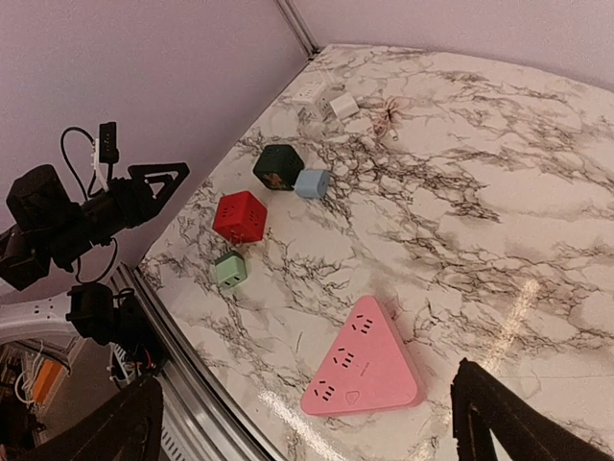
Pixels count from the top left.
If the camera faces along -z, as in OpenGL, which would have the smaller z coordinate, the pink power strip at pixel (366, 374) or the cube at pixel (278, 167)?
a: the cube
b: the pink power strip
a: the cube

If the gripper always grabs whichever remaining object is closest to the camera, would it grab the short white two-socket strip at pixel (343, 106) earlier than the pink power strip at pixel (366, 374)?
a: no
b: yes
a: no

